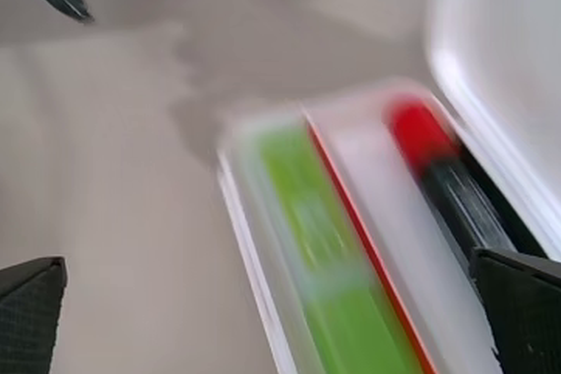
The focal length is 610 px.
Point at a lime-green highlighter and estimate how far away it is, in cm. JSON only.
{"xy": [358, 334], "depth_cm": 16.9}
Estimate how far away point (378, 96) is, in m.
0.22
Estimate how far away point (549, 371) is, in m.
0.08
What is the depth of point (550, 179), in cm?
18.2
